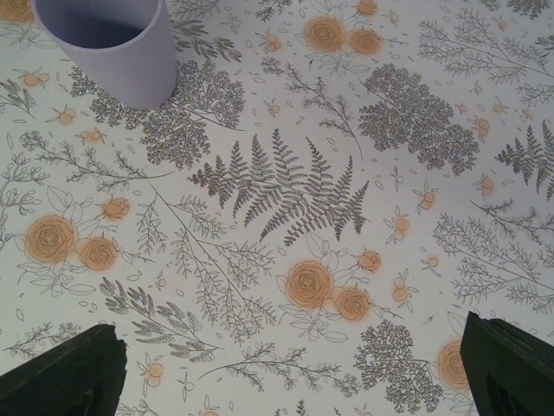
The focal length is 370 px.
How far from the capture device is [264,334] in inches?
11.97

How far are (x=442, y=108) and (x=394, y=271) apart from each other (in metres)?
0.166

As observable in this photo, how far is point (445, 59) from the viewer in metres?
0.364

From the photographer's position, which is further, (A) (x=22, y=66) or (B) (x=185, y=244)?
(A) (x=22, y=66)

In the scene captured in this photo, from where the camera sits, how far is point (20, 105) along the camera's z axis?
32.9 centimetres

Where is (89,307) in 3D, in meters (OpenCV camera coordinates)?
(-0.149, 0.079, 0.301)

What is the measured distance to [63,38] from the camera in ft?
0.827

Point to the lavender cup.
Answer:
[110,45]

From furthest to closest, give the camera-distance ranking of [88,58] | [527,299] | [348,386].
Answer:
[527,299] > [348,386] > [88,58]

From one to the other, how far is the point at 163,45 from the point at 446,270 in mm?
291

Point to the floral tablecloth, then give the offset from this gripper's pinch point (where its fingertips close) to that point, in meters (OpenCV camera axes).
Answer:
[315,199], offset (0.028, -0.042, 0.234)

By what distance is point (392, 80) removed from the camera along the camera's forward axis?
1.168 ft

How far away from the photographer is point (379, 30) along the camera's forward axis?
1.200ft

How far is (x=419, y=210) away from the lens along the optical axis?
332 millimetres

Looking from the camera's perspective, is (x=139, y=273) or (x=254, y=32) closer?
(x=139, y=273)

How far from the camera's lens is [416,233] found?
328mm

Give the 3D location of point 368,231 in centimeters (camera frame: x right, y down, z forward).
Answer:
(8.1, 2.1, 32.6)

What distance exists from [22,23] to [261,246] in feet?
0.967

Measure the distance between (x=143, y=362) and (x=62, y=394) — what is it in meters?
0.245
